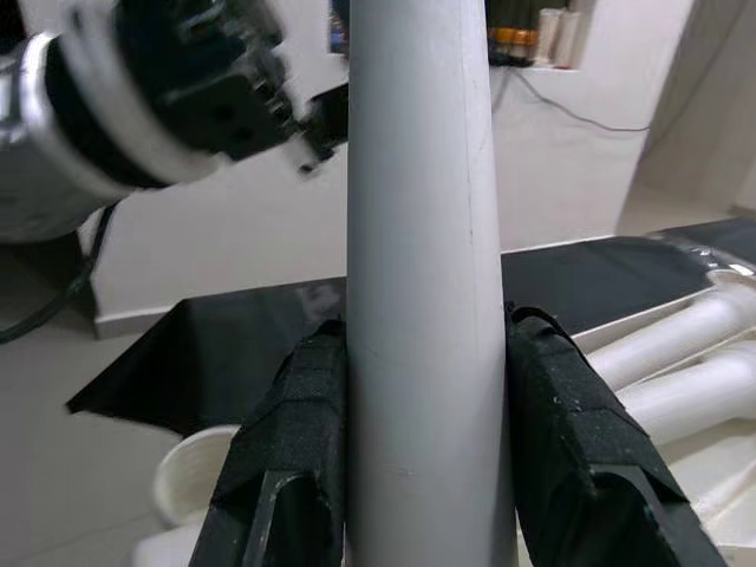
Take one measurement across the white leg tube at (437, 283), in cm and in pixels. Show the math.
Physical span ~ 2.6 cm
Edges: (348, 288), (499, 280)
Span in the image = sqrt((499 - 348)**2 + (288 - 280)**2) = 151 px
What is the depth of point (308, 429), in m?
0.064
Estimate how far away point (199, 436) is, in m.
0.225
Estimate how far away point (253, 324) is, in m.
0.376
